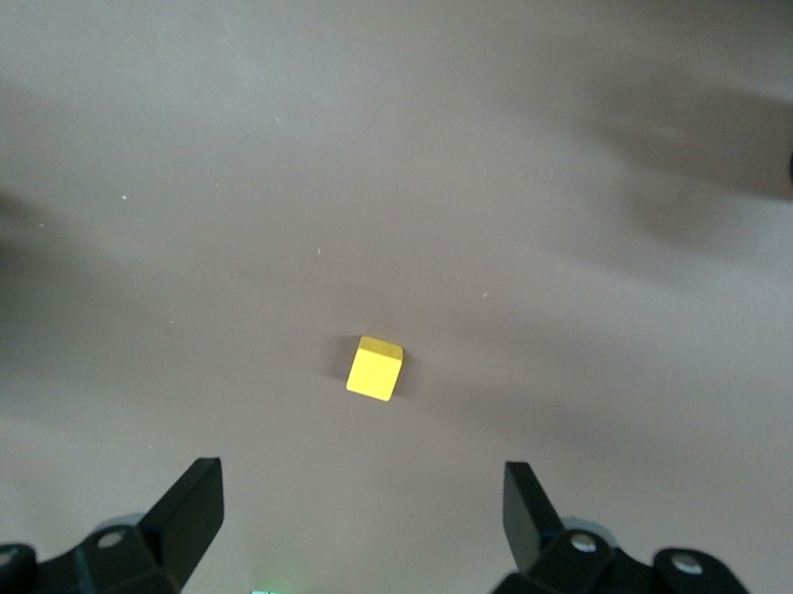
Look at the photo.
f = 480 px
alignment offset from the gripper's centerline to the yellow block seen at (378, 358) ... 0.9 cm left and 4.6 cm down
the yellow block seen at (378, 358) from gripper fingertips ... 35.7 cm
